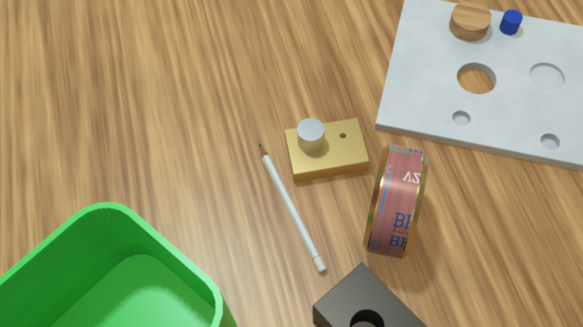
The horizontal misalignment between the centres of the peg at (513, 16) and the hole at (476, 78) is 7.5cm.
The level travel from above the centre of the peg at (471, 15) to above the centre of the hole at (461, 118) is 11.2cm.
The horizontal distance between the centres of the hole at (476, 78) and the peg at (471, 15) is 6.4cm.
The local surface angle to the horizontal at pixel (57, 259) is 90 degrees.
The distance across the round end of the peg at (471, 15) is 3.9cm.
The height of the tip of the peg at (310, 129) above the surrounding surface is 1.9cm.
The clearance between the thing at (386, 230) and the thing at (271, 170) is 3.5cm.
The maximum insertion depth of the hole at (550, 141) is 0.7cm.
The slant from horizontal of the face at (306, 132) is 0 degrees.
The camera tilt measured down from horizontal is 59 degrees.
